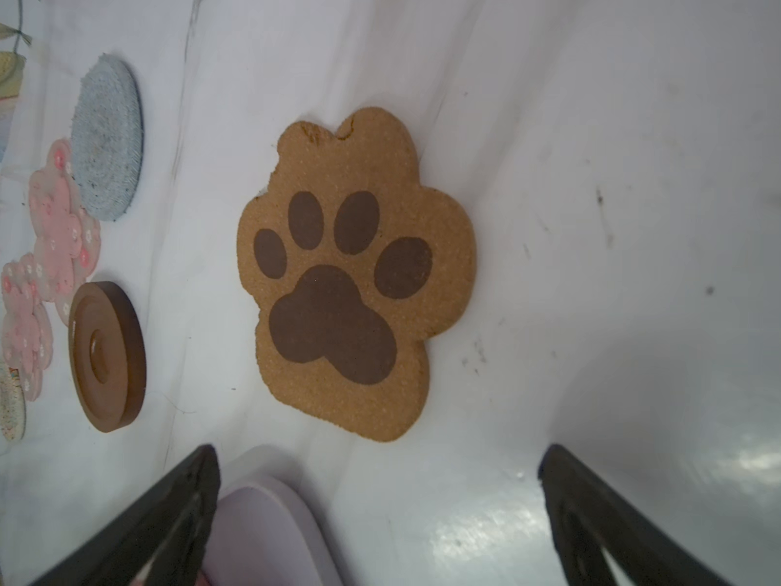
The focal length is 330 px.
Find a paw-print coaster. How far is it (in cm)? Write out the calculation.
Position in the image: (356, 274)
Edges: (291, 406), (408, 133)
Span in the image = sqrt((408 - 291)**2 + (406 - 133)**2) = 297 px
True span ~ 12.2 cm
Depth = focal length * true span / span in the image = 330 * 12.2 / 297 = 13.6 cm
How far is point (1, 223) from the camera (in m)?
0.413
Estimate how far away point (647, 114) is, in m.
0.087
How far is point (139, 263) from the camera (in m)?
0.231
